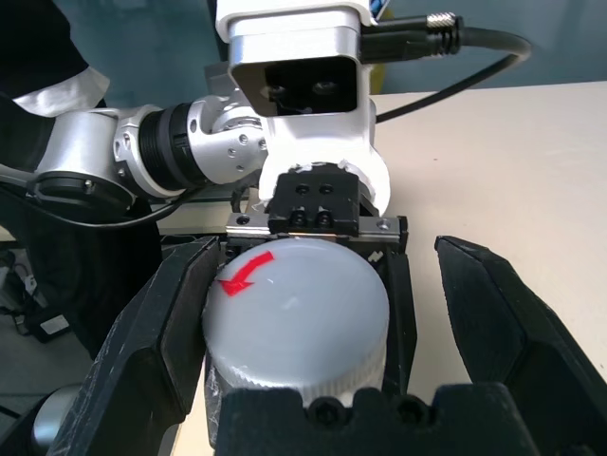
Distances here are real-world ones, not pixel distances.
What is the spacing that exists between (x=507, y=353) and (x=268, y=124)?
0.154 m

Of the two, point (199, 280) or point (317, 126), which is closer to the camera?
point (199, 280)

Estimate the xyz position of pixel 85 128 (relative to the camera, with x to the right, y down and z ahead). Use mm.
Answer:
(-143, -67, 250)

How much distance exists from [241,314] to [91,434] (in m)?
0.046

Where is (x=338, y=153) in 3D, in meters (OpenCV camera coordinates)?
(0.022, -0.041, 0.206)

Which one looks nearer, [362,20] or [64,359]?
[362,20]

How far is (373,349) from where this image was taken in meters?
0.095

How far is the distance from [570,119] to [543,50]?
0.664m

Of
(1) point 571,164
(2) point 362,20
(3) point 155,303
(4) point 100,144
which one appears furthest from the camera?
(1) point 571,164

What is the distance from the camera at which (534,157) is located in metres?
0.460

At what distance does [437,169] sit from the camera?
1.522ft

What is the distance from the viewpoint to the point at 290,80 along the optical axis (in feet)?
0.508

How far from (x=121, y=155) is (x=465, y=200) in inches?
13.59

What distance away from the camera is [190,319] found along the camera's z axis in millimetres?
93

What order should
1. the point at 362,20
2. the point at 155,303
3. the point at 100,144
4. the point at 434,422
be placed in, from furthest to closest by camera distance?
the point at 100,144
the point at 362,20
the point at 155,303
the point at 434,422

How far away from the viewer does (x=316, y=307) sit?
100 mm

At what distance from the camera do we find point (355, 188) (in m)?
0.178

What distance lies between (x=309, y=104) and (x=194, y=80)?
1282 millimetres

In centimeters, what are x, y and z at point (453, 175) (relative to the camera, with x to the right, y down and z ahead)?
(19.0, -6.4, 45.1)

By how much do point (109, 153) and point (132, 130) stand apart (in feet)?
0.093

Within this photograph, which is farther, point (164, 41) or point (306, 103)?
point (164, 41)

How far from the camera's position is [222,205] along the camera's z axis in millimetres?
1232

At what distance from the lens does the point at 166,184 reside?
9.83 inches
